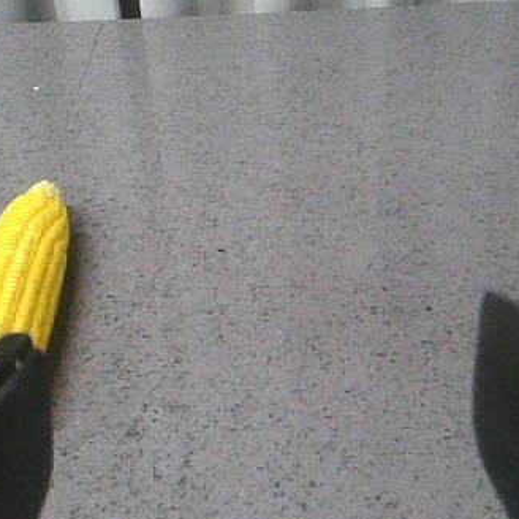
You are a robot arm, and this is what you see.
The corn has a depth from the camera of 37.9 cm.
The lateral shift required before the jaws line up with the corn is 12.2 cm left.
